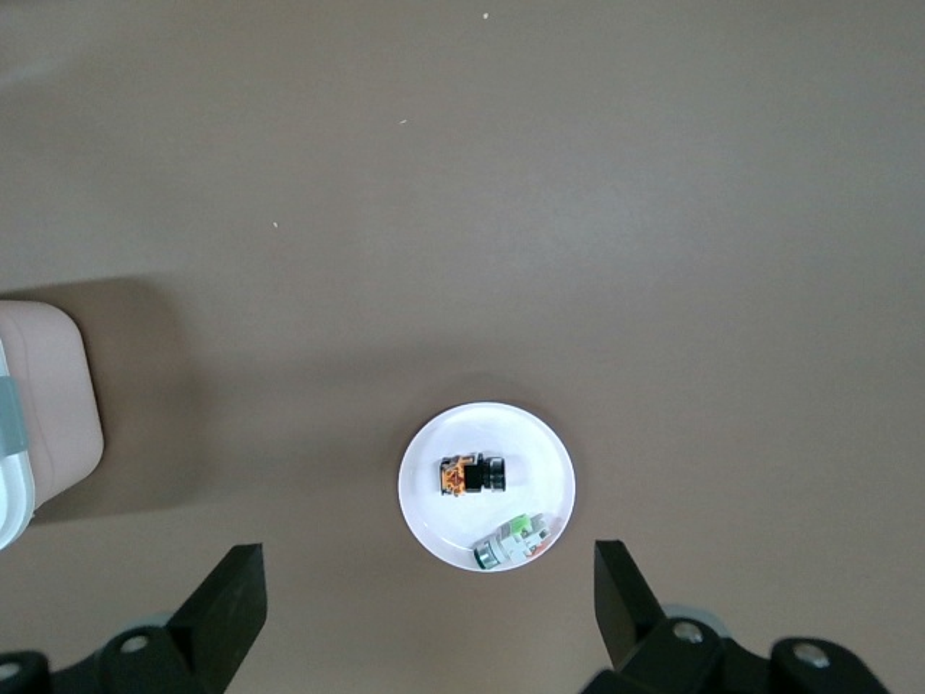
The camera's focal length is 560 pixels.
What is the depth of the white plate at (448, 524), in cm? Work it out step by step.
Real span ≈ 18.2 cm
Edges: (402, 511), (566, 455)
Span in the image = √((566 - 402)² + (511 - 455)²) = 173 px
Depth = focal length × real span / span in the image = 560 × 18.2 / 173 = 58.9 cm
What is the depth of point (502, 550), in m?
0.587
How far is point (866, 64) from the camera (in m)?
0.533
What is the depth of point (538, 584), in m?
0.612
